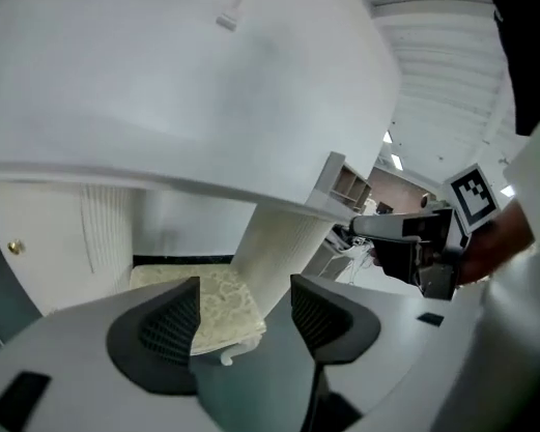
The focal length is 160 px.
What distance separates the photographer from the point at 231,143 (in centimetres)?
73.2

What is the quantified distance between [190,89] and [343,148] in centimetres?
127.9

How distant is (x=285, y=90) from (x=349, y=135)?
80.9 cm

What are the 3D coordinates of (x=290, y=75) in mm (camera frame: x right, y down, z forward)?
(144, -781, 681)

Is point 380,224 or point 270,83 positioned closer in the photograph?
point 380,224

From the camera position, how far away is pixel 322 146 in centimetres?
112.1

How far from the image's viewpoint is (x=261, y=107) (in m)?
0.707

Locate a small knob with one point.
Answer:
(13,245)

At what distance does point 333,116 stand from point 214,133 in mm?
904

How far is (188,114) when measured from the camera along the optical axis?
541 millimetres

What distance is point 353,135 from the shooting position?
127.1 cm

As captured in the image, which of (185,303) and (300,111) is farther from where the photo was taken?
(300,111)

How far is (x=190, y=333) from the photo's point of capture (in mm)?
71

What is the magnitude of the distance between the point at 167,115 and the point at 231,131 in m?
0.316

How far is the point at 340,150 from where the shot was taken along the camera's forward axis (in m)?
1.268

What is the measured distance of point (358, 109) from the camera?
1130 millimetres

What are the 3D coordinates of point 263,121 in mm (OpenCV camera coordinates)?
(-23, -511, 759)

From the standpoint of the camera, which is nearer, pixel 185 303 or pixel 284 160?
pixel 185 303
